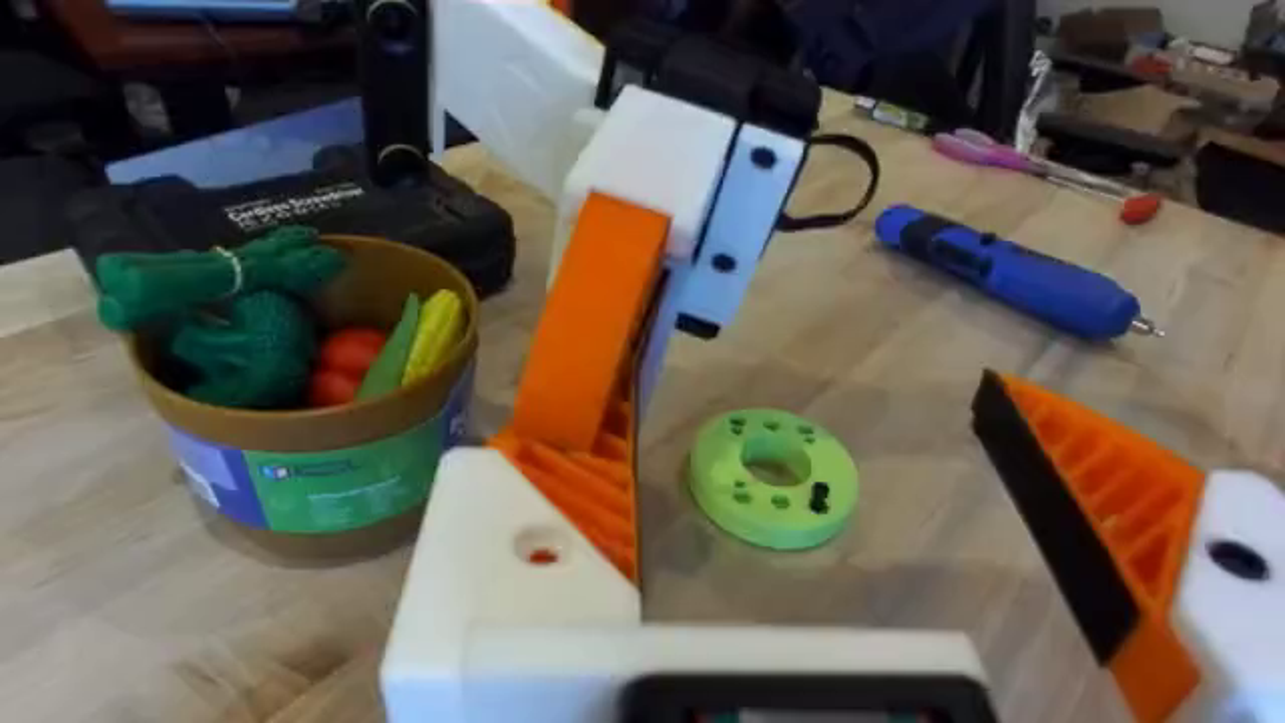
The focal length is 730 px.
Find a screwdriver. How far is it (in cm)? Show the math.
Location: (1037, 282)
Endpoints: (1010, 304), (1030, 250)
Apparent size = √((1030 − 1010)² + (304 − 250)²) = 58 px
True size ≈ 4.5 cm
Distance from the camera = focal length × true size / apparent size = 730 × 4.5 / 58 = 56.6 cm
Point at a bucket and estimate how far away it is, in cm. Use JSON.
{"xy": [310, 478], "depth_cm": 28.5}
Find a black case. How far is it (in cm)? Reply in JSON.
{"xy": [157, 213], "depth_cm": 43.4}
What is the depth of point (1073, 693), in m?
0.317
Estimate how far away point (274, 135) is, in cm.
144.0
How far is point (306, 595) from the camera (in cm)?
31.7
